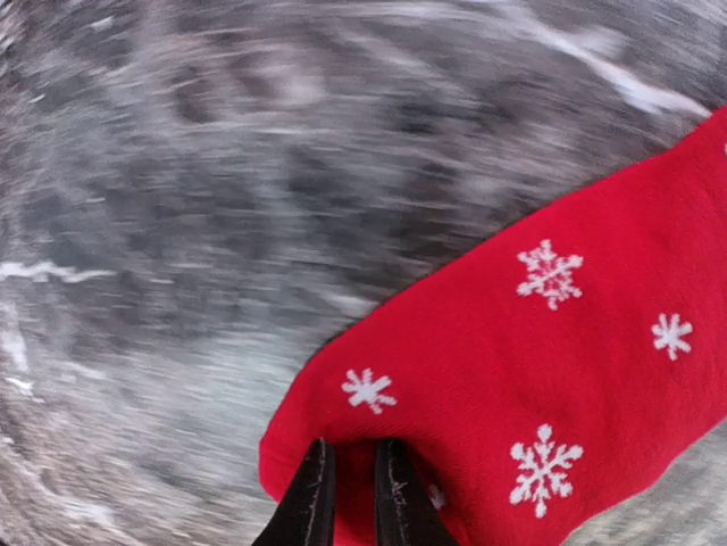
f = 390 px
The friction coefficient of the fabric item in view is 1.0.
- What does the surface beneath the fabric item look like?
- It has a mottled grey, marble-like look with pale veins.
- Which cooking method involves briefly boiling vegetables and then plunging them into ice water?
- Blanching
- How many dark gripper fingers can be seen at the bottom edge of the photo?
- Two dark gripper fingers can be seen.
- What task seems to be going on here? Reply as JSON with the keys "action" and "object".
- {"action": "grasping or handling", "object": "red fabric item with a white pattern"}
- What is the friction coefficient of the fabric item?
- The friction coefficient of the fabric item is 1.0.
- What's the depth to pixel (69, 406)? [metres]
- Roughly 0.111 m.
